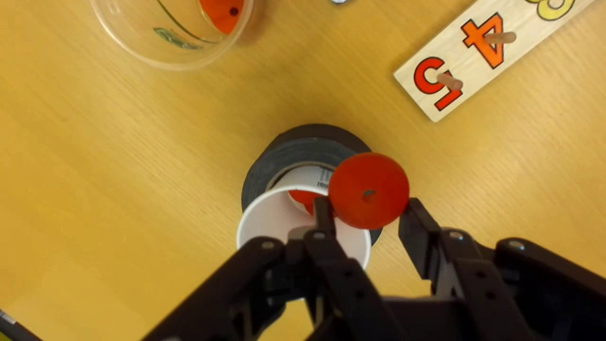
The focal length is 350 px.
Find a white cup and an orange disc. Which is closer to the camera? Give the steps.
White cup: pixel (272, 216), depth ≈ 28.3 cm
Orange disc: pixel (369, 190), depth ≈ 16.0 cm
Compare the depths: 16.0 < 28.3
Closer to the camera: orange disc
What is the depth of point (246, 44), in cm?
29.3
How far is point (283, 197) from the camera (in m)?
0.32
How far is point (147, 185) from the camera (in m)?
0.36
